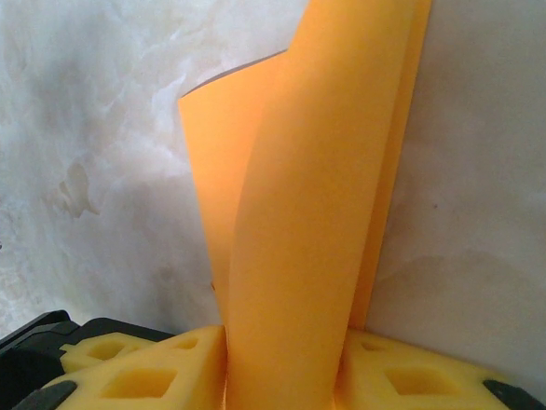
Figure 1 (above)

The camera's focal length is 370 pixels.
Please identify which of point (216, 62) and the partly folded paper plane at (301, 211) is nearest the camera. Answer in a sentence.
Of the two, point (216, 62) and the partly folded paper plane at (301, 211), the one nearest the camera is the partly folded paper plane at (301, 211).
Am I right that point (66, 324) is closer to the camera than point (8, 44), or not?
yep
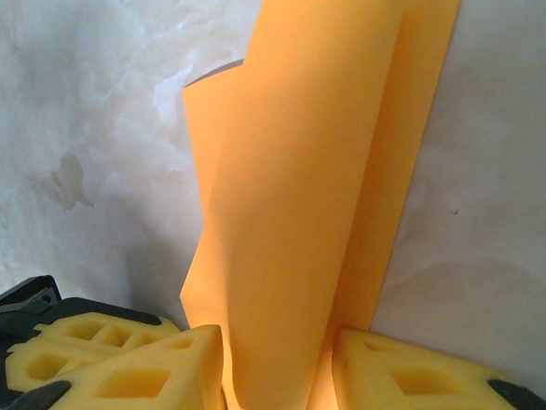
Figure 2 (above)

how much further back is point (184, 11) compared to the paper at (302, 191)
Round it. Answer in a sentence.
Compared with the paper at (302, 191), point (184, 11) is farther from the lens by 1in.
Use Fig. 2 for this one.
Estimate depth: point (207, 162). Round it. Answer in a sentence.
From the lens, point (207, 162) is about 4in away.
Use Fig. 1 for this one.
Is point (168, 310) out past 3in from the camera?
yep
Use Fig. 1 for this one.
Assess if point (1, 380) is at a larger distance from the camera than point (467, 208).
yep
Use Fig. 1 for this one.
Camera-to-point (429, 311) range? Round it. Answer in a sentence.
In camera coordinates, point (429, 311) has a depth of 3in.
